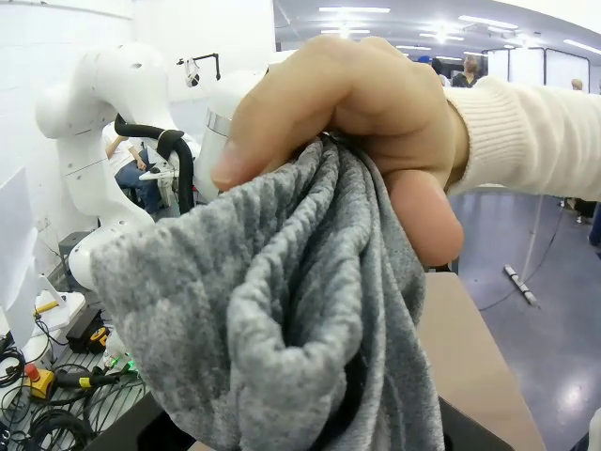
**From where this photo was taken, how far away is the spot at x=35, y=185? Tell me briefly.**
Roughly 2.32 metres from the viewpoint.

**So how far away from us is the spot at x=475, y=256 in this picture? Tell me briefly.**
About 2.59 metres from the camera.

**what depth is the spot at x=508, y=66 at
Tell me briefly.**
I'd say 4.58 metres.

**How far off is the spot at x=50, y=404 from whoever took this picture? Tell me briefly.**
0.63 metres from the camera.

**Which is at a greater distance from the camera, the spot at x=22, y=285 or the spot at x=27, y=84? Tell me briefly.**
The spot at x=27, y=84 is the farther one.

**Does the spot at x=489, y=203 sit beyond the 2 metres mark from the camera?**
Yes.

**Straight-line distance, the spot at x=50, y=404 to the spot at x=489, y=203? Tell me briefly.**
Looks like 4.21 metres.

